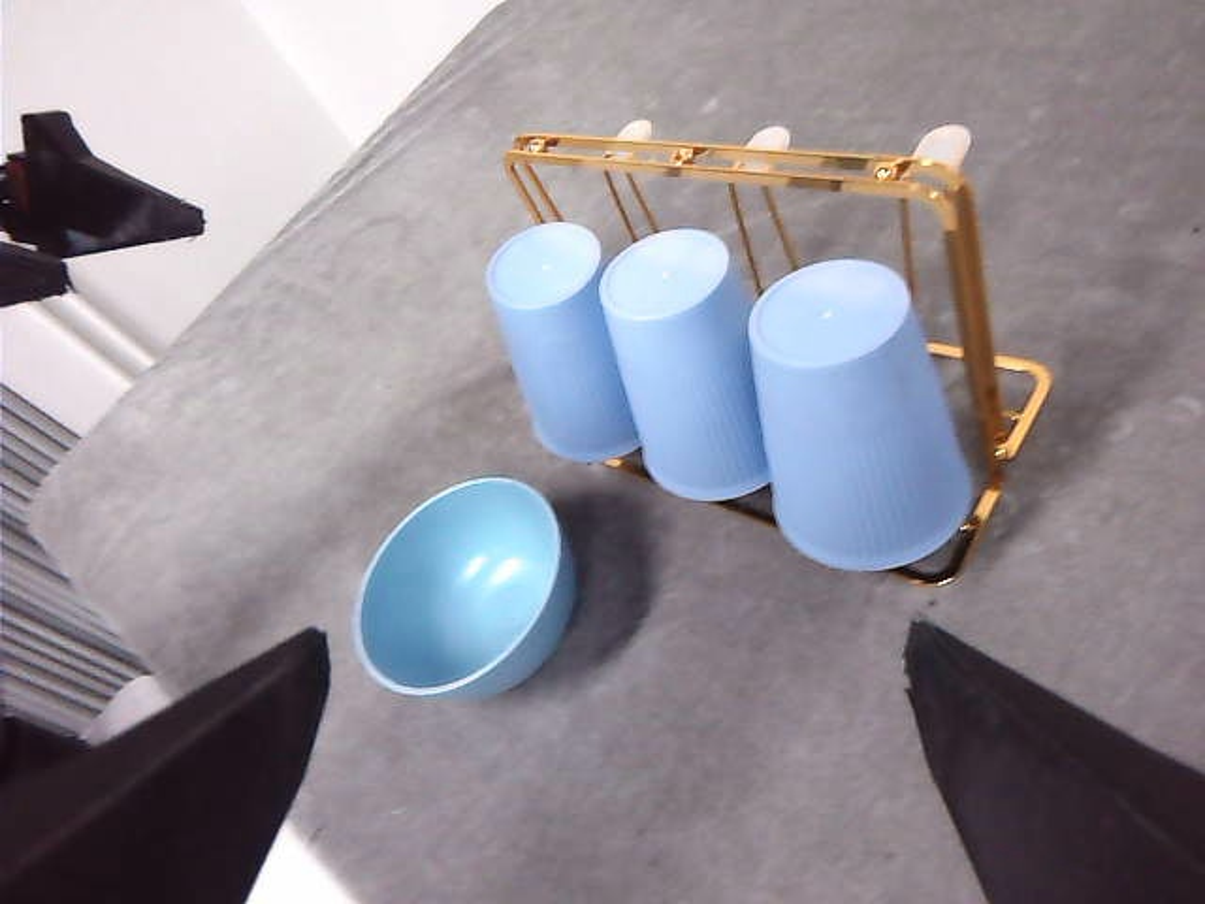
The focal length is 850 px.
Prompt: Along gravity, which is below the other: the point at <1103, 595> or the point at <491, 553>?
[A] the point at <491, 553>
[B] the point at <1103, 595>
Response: [B]

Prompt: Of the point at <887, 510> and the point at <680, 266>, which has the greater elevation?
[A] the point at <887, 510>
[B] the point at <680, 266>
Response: [B]

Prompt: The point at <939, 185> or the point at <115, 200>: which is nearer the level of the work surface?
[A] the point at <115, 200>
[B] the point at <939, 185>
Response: [B]

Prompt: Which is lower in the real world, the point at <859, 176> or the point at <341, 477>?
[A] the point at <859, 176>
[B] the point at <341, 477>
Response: [B]

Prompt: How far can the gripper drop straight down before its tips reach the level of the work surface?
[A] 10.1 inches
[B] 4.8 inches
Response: [A]

